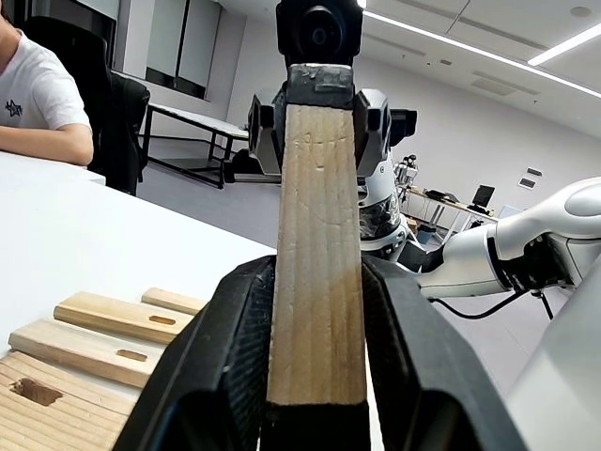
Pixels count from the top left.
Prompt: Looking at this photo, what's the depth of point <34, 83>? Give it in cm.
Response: 77.1 cm.

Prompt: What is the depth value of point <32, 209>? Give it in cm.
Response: 49.6 cm.

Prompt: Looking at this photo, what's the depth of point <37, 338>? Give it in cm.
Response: 26.9 cm.

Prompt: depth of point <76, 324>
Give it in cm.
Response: 32.0 cm.

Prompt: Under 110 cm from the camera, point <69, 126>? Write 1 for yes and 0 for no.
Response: 1

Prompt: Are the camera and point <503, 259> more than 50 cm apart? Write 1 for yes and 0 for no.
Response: 0

